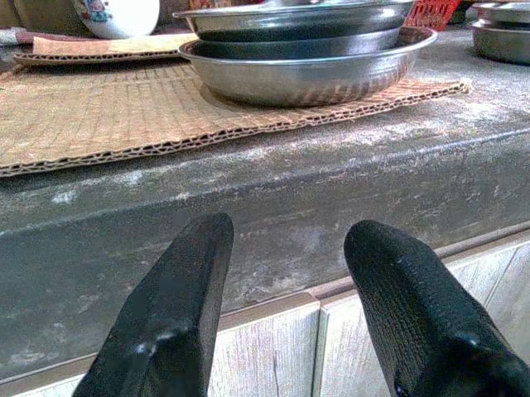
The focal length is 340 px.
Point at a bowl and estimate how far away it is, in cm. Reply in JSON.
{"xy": [325, 80], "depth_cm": 16.4}
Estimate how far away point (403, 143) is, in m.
0.164
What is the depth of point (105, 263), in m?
0.133
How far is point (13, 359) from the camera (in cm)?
14.4
